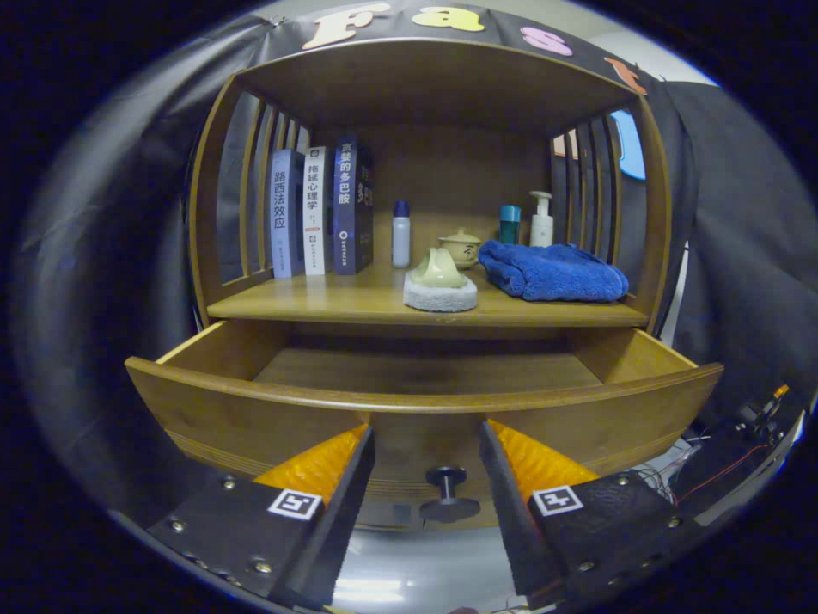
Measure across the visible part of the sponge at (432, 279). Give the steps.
True size ≈ 6.5 cm
Edges: (405, 279), (470, 279)
Size in pixels = 470 - 405 = 65 px
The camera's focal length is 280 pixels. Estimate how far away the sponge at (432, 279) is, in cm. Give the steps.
Distance = focal length · true size / size in pixels = 280 · 6.5 / 65 = 28.0 cm
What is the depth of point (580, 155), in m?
0.366
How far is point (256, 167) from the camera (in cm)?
30.6
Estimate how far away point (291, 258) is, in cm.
40.7
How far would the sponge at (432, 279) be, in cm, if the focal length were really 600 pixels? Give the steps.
Distance = focal length · true size / size in pixels = 600 · 6.5 / 65 = 60.0 cm
